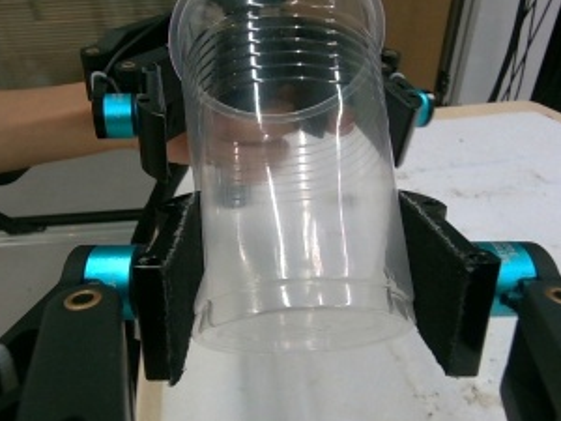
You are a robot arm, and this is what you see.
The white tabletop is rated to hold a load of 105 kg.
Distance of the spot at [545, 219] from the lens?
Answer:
37.1 centimeters.
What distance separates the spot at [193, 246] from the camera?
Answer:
8.8 centimeters.
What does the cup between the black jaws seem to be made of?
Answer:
Clear plastic
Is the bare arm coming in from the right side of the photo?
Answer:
No, from the left
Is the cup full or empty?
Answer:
The cup looks empty.
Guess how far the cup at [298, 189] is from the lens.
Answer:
8.6 centimeters.
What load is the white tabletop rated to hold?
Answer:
105 kg
